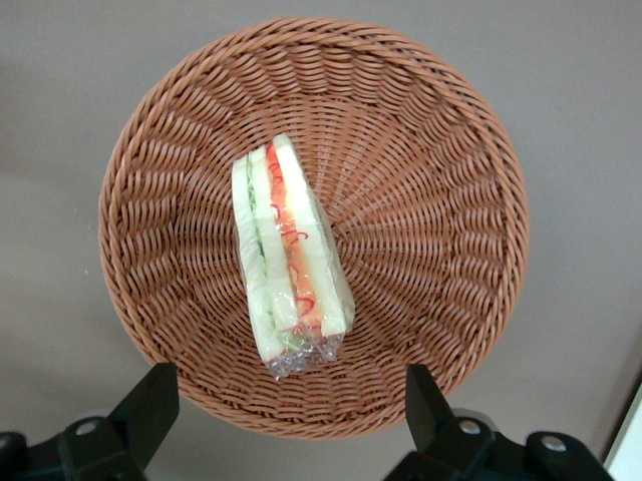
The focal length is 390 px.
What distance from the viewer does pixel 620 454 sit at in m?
0.357

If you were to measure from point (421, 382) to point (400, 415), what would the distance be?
180 mm

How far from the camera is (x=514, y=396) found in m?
0.348

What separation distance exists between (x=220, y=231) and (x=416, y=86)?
17.6 cm

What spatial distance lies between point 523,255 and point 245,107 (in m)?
0.221

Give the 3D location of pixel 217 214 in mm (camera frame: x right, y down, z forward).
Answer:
(-83, -24, 301)

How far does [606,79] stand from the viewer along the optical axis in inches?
11.59

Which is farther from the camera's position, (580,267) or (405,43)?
(580,267)

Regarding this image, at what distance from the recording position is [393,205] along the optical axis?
296mm

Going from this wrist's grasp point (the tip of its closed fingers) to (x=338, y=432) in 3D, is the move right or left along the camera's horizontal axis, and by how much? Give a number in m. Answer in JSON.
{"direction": "right", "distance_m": 0.023}

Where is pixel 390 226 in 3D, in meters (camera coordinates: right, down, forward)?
(0.051, -0.014, 0.299)

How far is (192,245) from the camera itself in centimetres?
30.8

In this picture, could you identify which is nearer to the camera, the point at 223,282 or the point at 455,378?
the point at 455,378

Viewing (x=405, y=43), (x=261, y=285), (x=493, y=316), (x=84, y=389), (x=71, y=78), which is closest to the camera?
(x=261, y=285)

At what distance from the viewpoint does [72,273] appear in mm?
324

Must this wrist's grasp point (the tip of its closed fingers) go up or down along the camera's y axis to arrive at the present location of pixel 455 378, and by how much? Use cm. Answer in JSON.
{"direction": "down", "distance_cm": 4.3}

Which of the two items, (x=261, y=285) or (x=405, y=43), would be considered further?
(x=405, y=43)

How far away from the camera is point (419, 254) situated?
12.01 inches

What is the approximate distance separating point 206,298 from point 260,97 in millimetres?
163

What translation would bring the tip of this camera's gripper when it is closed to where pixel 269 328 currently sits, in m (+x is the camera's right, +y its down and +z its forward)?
(-0.016, -0.010, 0.038)

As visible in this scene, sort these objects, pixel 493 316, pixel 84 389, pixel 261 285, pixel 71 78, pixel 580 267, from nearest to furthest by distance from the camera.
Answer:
pixel 261 285 → pixel 493 316 → pixel 71 78 → pixel 580 267 → pixel 84 389

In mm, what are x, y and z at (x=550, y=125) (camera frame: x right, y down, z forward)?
(176, -94, 301)

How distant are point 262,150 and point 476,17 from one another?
0.188 meters

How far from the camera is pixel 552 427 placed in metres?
0.354

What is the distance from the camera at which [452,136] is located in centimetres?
26.5

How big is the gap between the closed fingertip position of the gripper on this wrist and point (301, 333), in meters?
0.036

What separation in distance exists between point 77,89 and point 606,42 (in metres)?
0.400
